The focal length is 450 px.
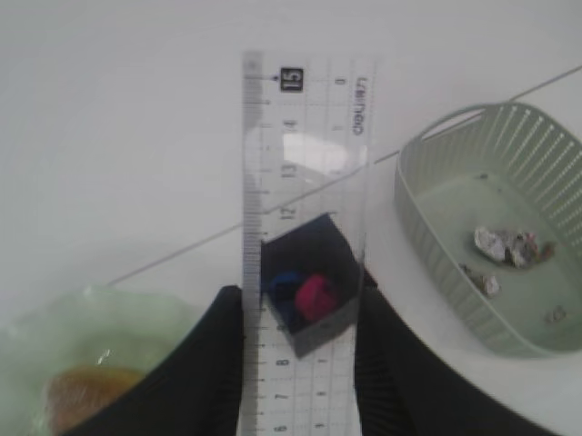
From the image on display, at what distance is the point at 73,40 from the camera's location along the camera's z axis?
60.6cm

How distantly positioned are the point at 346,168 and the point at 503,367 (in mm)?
356

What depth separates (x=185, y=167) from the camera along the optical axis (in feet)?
1.64

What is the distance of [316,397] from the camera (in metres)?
0.13

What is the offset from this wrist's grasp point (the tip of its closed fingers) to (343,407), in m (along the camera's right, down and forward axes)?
(0.012, 0.026, 0.007)

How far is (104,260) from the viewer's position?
45.4cm

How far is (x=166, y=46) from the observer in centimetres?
59.2

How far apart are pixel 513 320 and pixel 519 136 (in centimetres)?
17.1

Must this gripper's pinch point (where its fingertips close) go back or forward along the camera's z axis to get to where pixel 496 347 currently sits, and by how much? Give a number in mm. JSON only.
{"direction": "forward", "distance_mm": 244}

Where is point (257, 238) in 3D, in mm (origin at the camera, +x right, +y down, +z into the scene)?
(-8, 9, 110)

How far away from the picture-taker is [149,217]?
474 mm

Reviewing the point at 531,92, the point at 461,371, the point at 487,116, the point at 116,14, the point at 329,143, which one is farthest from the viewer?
the point at 116,14

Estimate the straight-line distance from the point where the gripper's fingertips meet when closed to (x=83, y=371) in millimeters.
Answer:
312

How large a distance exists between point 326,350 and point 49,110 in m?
0.55

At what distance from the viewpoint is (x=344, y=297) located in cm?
11.7

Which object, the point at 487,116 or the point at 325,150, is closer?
the point at 325,150

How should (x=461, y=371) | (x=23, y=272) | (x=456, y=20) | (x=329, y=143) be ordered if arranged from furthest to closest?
(x=456, y=20) > (x=23, y=272) > (x=461, y=371) > (x=329, y=143)

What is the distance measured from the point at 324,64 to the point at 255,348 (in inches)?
2.89

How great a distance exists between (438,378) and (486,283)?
366 mm

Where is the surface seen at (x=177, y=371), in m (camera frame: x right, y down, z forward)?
(-0.020, 0.029, 0.079)

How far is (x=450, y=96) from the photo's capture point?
528 mm

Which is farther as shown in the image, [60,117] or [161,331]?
[60,117]

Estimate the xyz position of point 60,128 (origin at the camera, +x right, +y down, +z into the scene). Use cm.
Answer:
(-27.5, -8.9, 53.7)

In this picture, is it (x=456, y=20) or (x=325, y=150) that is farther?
(x=456, y=20)

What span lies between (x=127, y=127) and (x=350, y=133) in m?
0.48

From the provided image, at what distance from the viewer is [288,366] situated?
122mm

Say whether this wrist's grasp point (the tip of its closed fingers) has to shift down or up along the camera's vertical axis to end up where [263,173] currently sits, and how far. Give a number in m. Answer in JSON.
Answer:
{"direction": "up", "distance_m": 0.039}
